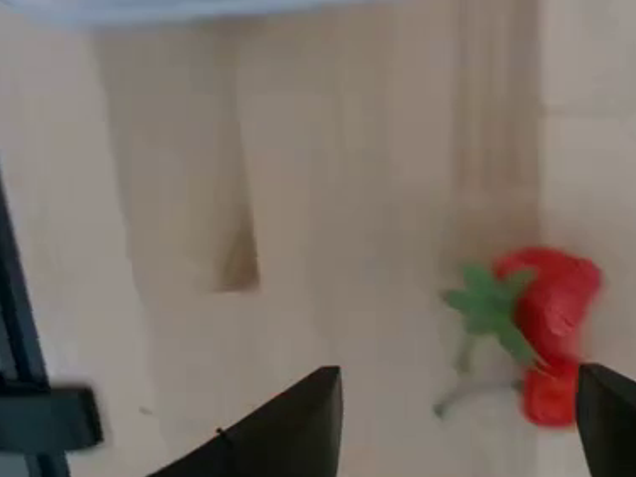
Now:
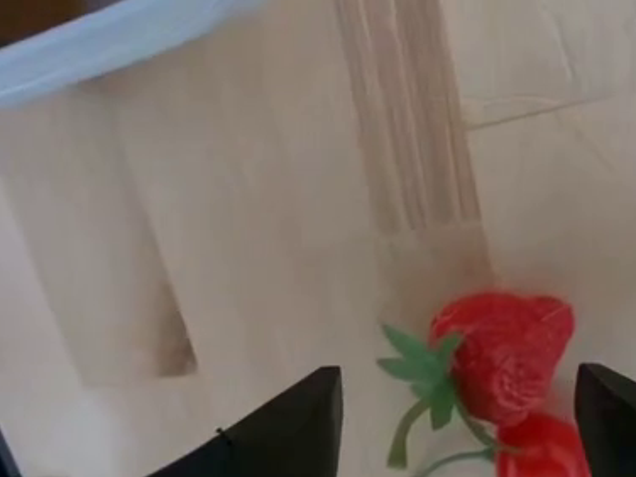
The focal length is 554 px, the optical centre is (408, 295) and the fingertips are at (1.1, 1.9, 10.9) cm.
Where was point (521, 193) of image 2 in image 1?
[578, 173]
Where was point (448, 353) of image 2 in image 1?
[510, 286]
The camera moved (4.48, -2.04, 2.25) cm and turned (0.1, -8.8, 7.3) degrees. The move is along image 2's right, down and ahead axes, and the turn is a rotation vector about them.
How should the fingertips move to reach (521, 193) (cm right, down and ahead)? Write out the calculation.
Same point in image 1: (578, 173)
Lens distortion: small
Corrected for the turn = (578, 173) rotated by (-0.1, 8.8, -7.3) degrees = (658, 139)
Shift in x = 658 - 521 = 137 px
Pixels from centre = 658 - 408 = 250 px
Depth = (focal length · move right - pixels from centre · move ahead) / shift = (554 · 4.48 - 250 · 2.25) / 137 = (2481.92 - 562.5) / 137 = 1919.42 / 137 = 14.0 cm
Right of the camera = (x - centre x) · depth / focal length = (521 - 408) · 14.0 / 554 = 2.9 cm
Down from the camera = (y - centre y) · depth / focal length = (193 - 295) · 14.0 / 554 = -2.6 cm
Offset = (right, down, depth) - fingertips = (2.9, -2.6, 14.0) - (1.1, 1.9, 10.9) = (1.8, -4.5, 3.1) cm
Is that point where the fingertips would close? no
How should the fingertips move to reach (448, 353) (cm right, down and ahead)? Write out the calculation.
Same point in image 1: (510, 286)
Lens distortion: small
Corrected for the turn = (510, 286) rotated by (-0.1, 8.8, -7.3) degrees = (599, 268)
Shift in x = 599 - 448 = 151 px
Pixels from centre = 599 - 408 = 191 px
Depth = (focal length · move right - pixels from centre · move ahead) / shift = (554 · 4.48 - 191 · 2.25) / 151 = (2481.92 - 429.75) / 151 = 2052.17 / 151 = 13.6 cm
Right of the camera = (x - centre x) · depth / focal length = (448 - 408) · 13.6 / 554 = 1.0 cm
Down from the camera = (y - centre y) · depth / focal length = (353 - 295) · 13.6 / 554 = 1.4 cm
Offset = (right, down, depth) - fingertips = (1.0, 1.4, 13.6) - (1.1, 1.9, 10.9) = (-0.1, -0.5, 2.7) cm
Is that point where the fingertips would close? no
